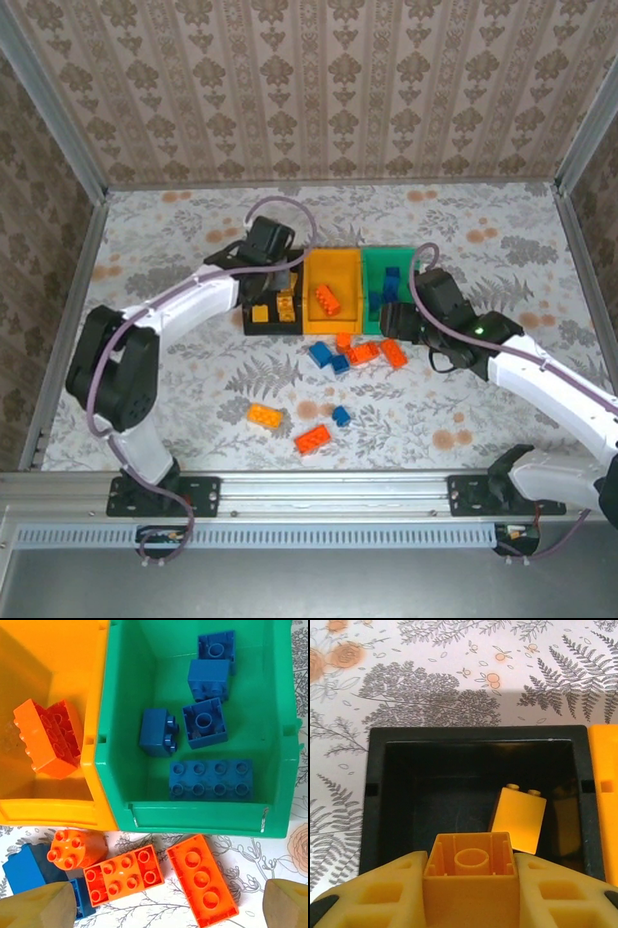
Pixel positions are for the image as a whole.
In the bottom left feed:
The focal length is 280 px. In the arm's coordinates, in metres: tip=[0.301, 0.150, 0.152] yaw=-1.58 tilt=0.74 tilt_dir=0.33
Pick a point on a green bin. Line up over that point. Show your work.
Green bin: pixel (193, 815)
Where the gripper would land: (216, 874)
Gap right in the image ≈ -0.009 m
Gap up in the image ≈ 0.040 m
Image right, in the arm's axes = (cos(yaw), sin(yaw)) = (cos(-1.58), sin(-1.58)) = (-0.009, -1.000)
Image up, in the arm's axes = (-sin(yaw), cos(yaw)) = (1.000, -0.009)
Move = gap right × image right + gap up × image up = -0.009 × (-0.009, -1.000) + 0.040 × (1.000, -0.009) = (0.040, 0.009) m
Goal = tip + move = (0.301, 0.150) + (0.040, 0.009) = (0.341, 0.159) m
Distance to move = √(0.040² + 0.009²) = 0.041 m
Already lined up (within 0.02 m)? 0.041 ≥ 0.02, so no
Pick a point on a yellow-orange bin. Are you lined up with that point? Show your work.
Yellow-orange bin: pixel (41, 810)
Where the gripper would land: (216, 874)
Gap right in the image ≈ -0.134 m
Gap up in the image ≈ 0.051 m
Image right, in the arm's axes = (cos(yaw), sin(yaw)) = (cos(-1.58), sin(-1.58)) = (-0.009, -1.000)
Image up, in the arm's axes = (-sin(yaw), cos(yaw)) = (1.000, -0.009)
Move = gap right × image right + gap up × image up = -0.134 × (-0.009, -1.000) + 0.051 × (1.000, -0.009) = (0.052, 0.134) m
Goal = tip + move = (0.301, 0.150) + (0.052, 0.134) = (0.353, 0.284) m
Distance to move = √(0.052² + 0.134²) = 0.144 m
Lined up (within 0.02 m)? 0.144 ≥ 0.02, so no
